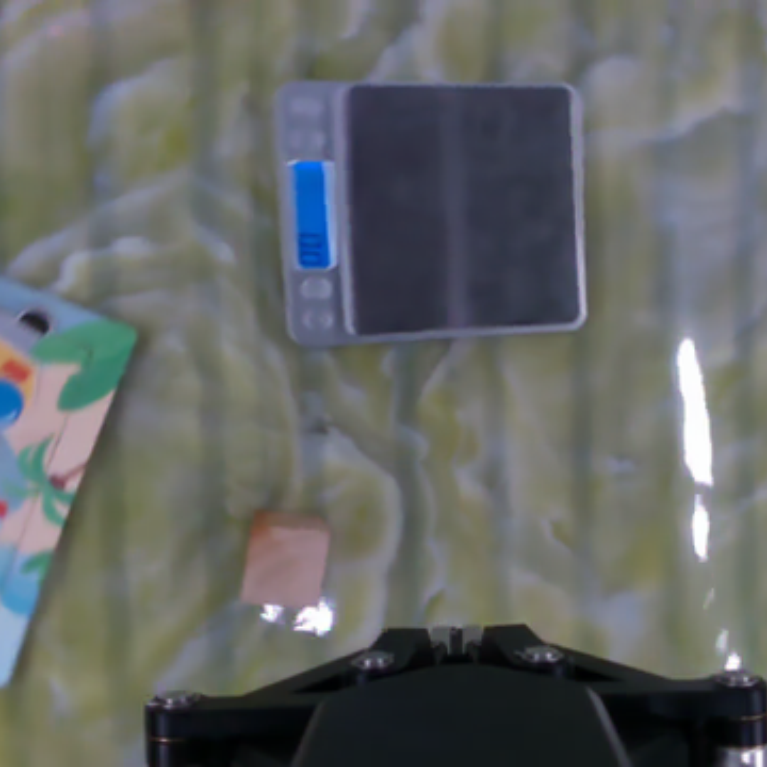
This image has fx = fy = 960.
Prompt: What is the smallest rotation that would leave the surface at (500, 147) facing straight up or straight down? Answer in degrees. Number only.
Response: 0

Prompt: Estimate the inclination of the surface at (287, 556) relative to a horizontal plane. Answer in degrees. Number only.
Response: 3

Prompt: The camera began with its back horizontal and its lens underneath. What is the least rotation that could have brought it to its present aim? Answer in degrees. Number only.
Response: 8

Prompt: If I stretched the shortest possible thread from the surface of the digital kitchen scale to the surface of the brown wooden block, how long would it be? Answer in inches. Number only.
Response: 2.7

